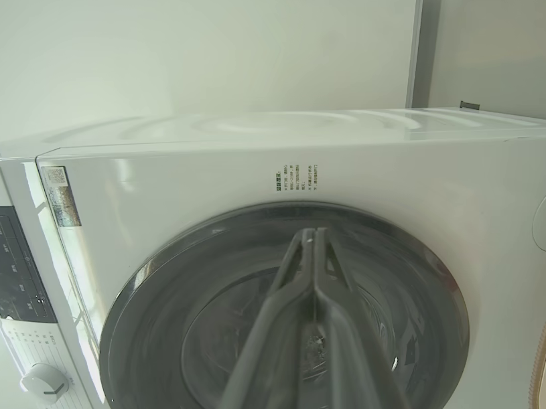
### What's the distance from my viewpoint to the surface at (52, 219)? Reply in plain English.
Estimated at 41.3 centimeters.

### Which one is more in the foreground, the surface at (497, 141) or the surface at (497, 85)? Reply in plain English.
The surface at (497, 141) is the nearer one.

### Can you tell how far the surface at (327, 208) is from the camera? Reply in plain English.
Roughly 38.0 centimeters.

### What's the range from the camera to the surface at (357, 12)? Reply in plain English.
It's roughly 85.9 centimeters from the lens.

